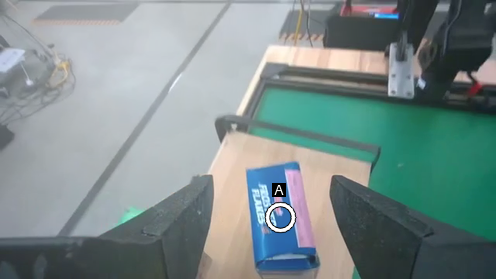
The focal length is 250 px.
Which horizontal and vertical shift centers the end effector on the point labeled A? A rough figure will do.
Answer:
0 inches to the right; 2 inches down
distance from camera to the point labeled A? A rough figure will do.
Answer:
7 inches
